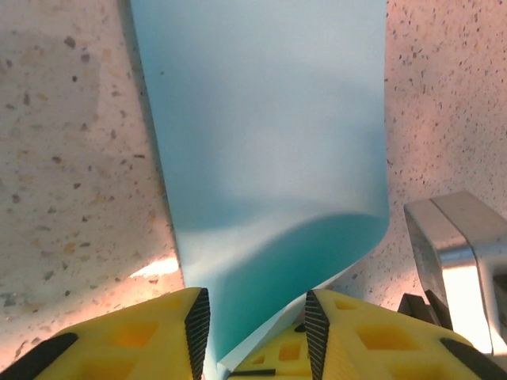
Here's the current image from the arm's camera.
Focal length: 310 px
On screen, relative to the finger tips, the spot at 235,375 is lower.
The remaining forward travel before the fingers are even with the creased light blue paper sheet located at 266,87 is 0.048 m.
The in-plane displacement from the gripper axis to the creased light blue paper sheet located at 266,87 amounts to 0.003 m right and 0.055 m up.
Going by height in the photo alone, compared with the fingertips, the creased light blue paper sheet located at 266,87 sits higher.
